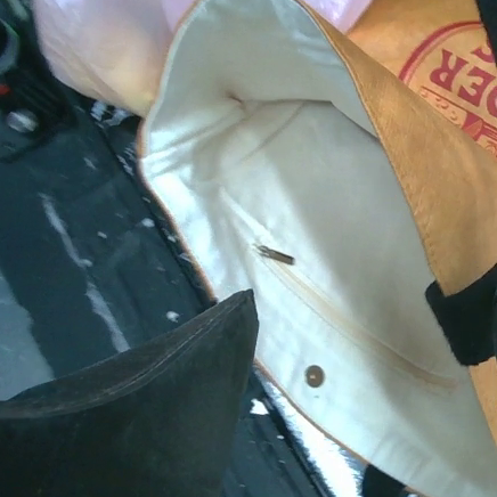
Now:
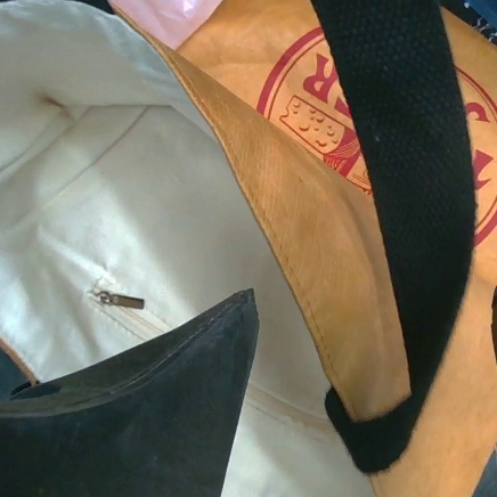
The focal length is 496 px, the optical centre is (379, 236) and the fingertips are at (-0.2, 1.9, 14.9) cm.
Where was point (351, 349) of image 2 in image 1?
[456, 254]
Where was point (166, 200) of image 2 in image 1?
[314, 178]
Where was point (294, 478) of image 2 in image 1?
[414, 424]
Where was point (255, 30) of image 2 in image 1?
[390, 33]
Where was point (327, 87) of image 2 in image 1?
[451, 77]
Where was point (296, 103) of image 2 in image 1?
[424, 92]
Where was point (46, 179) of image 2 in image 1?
[227, 154]
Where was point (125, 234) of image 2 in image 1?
[282, 203]
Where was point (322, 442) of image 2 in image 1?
[439, 396]
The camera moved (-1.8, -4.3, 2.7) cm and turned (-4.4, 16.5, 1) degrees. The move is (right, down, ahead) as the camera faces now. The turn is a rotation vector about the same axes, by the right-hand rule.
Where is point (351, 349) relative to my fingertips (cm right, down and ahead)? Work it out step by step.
Match in image 1: (456, 254)
Lens distortion: small
With the camera's turn undone = (456, 254) rotated by (4.4, -16.5, -1) degrees = (312, 216)
Shift in y = 216 - 349 = -133 px
Pixels from centre = 216 - 236 = -20 px
Depth = (focal length * move down - pixels from centre * move ahead) / shift = (496 * (-4.3) - (-20) * 2.7) / (-133) = (-2132.8 - (-54)) / (-133) = -2078.8 / (-133) = 15.6 cm
Right of the camera = (x - centre x) * depth / focal length = (351 - 379) * 15.6 / 496 = -0.9 cm
Down from the camera = (y - centre y) * depth / focal length = (349 - 236) * 15.6 / 496 = 3.6 cm
Offset = (right, down, depth) - fingertips = (-0.9, 3.6, 15.6) - (-0.2, 1.9, 14.9) = (-0.7, 1.7, 0.7) cm
Would the fingertips close on that exact spot? maybe
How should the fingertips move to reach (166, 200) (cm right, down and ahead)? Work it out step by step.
Match in image 1: (314, 178)
Lens distortion: small
With the camera's turn undone = (314, 178) rotated by (4.4, -16.5, -1) degrees = (155, 135)
Shift in y = 135 - 200 = -65 px
Pixels from centre = 135 - 236 = -101 px
Depth = (focal length * move down - pixels from centre * move ahead) / shift = (496 * (-4.3) - (-101) * 2.7) / (-65) = (-2132.8 - (-272.7)) / (-65) = -1860.1 / (-65) = 28.6 cm
Right of the camera = (x - centre x) * depth / focal length = (166 - 379) * 28.6 / 496 = -12.3 cm
Down from the camera = (y - centre y) * depth / focal length = (200 - 236) * 28.6 / 496 = -2.1 cm
Offset = (right, down, depth) - fingertips = (-12.3, -2.1, 28.6) - (-0.2, 1.9, 14.9) = (-12.1, -4.0, 13.7) cm
Would the fingertips close on that exact spot? no
